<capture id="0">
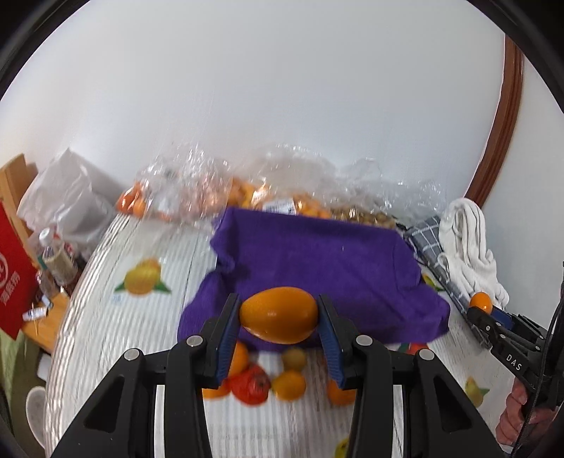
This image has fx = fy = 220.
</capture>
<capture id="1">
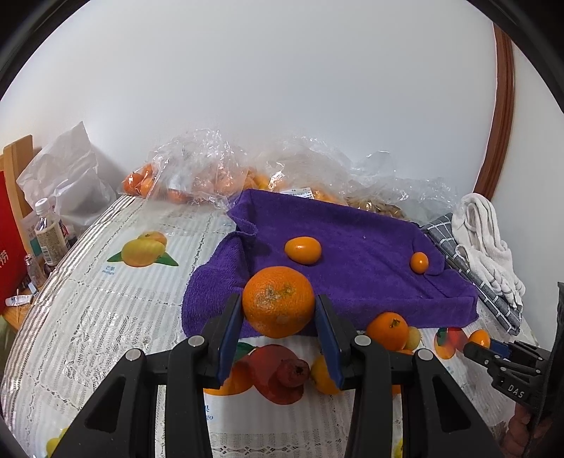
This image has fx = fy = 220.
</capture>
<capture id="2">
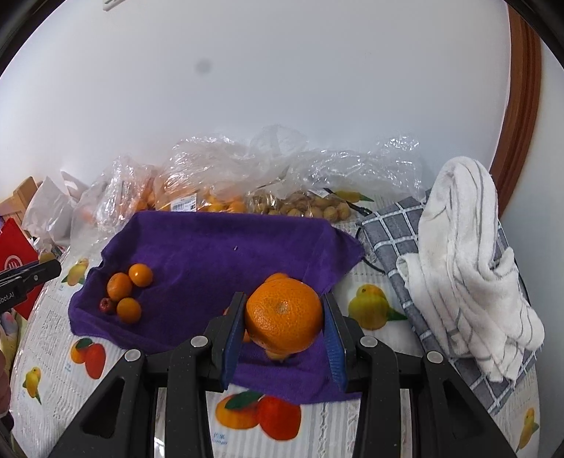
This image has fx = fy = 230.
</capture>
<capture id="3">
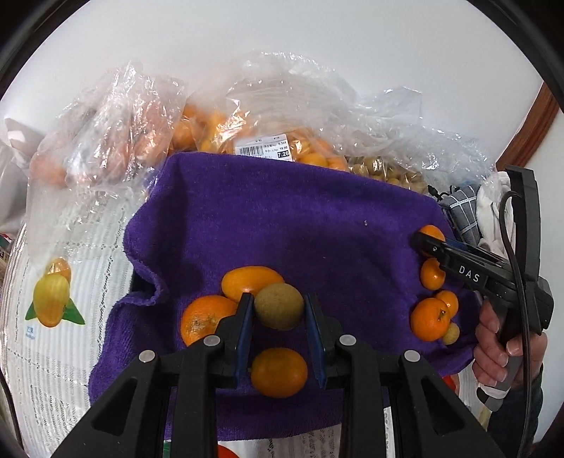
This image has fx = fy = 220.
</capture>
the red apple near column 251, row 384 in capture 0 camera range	177 millimeters.
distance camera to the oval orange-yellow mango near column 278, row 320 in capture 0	101 millimeters.
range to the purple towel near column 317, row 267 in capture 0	323 millimeters.
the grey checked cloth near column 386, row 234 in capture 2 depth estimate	278 millimeters.
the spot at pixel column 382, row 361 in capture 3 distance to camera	66 millimeters.
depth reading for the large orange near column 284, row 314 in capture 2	96 millimeters.
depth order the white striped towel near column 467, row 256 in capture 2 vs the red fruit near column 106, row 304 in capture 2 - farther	The red fruit.
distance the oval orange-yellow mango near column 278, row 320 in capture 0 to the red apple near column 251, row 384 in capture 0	127 millimeters.
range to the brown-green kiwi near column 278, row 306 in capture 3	107 millimeters.
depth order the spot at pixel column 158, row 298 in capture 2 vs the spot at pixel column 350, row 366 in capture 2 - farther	The spot at pixel column 158, row 298 in capture 2.
